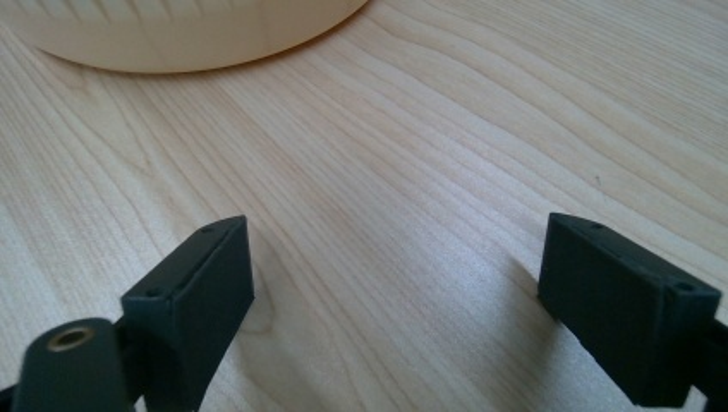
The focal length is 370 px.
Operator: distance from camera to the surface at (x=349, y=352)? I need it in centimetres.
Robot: 9.7 cm
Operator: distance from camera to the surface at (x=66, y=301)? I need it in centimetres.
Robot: 10.3 cm
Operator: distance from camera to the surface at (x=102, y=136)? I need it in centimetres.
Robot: 13.2 cm
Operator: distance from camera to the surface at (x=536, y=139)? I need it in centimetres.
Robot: 13.1 cm
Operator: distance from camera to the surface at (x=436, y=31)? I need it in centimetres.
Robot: 15.9 cm
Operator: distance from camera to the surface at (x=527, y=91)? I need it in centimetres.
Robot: 14.2 cm
